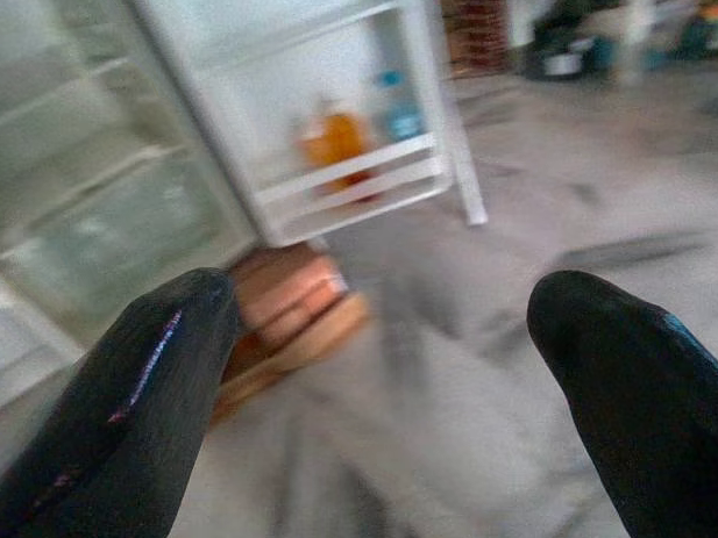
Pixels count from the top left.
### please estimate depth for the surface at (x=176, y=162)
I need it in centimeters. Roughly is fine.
91 cm, roughly.

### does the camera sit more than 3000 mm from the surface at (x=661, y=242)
no

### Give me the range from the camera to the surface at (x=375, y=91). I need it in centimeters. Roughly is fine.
Depth: 85 cm.

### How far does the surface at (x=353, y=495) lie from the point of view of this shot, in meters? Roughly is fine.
About 0.86 m from the camera.

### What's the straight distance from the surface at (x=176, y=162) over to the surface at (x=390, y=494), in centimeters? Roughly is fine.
That's roughly 73 cm.

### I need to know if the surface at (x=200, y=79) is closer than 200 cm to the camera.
yes

